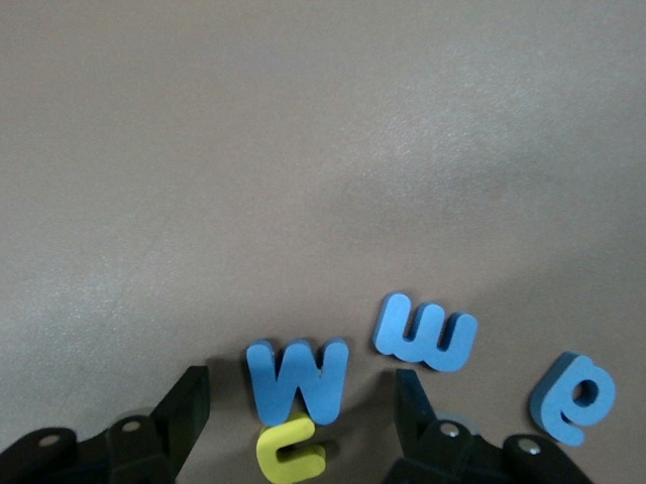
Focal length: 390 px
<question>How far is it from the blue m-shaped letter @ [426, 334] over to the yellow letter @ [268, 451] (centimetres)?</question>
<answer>7.5 cm</answer>
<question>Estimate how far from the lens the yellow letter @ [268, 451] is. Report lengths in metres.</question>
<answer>Close to 0.148 m.</answer>
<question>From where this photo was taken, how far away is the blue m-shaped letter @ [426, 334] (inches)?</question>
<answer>The blue m-shaped letter @ [426, 334] sits about 5.9 in away.</answer>
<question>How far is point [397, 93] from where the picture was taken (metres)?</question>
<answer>It's 0.158 m away.</answer>
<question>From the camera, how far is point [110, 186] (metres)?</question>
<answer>About 0.153 m from the camera.</answer>
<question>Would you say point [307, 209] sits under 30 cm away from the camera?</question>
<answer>Yes</answer>
